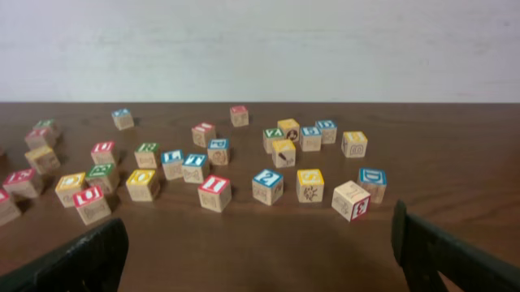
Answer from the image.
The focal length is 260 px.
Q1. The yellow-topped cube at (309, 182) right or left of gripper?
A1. right

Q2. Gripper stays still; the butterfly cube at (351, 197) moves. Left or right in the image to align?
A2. left

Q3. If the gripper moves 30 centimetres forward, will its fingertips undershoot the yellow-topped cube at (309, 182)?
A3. no

